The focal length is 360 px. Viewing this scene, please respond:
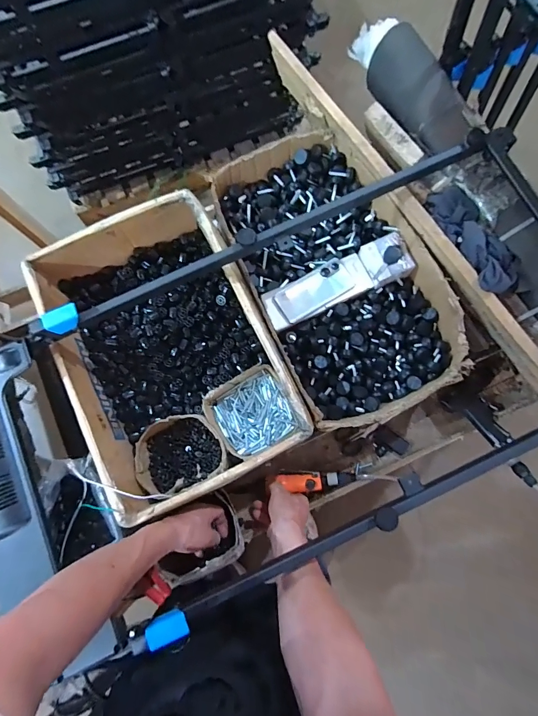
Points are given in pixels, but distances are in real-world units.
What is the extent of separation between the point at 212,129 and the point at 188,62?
0.351 meters

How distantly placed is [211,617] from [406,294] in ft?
2.566

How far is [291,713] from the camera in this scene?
1.354 feet

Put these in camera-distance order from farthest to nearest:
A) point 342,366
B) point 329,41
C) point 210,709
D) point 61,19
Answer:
point 329,41 > point 61,19 > point 342,366 > point 210,709

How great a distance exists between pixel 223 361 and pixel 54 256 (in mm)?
379

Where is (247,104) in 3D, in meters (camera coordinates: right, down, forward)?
(-0.090, -1.065, 1.517)

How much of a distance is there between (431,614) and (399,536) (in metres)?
0.268

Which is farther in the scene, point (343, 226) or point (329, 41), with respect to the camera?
point (329, 41)

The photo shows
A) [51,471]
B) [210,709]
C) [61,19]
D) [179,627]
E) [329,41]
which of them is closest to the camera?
[210,709]

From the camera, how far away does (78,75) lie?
1.100 m

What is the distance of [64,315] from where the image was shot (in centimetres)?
58.1

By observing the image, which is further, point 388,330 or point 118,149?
point 118,149

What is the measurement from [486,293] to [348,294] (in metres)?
0.246

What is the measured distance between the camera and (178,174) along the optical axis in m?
1.547

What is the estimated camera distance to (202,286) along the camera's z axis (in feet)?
2.559

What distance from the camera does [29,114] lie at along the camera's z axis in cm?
115.1

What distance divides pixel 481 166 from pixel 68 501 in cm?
96.1

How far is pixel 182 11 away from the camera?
102.4 cm

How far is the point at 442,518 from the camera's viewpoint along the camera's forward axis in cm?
132.2

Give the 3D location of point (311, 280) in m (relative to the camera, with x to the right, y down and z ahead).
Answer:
(0.091, -0.163, 0.764)

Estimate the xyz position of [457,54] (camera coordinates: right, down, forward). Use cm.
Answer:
(38.7, -62.4, 74.4)

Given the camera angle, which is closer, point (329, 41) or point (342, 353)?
point (342, 353)

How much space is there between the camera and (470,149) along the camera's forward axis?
2.121 feet
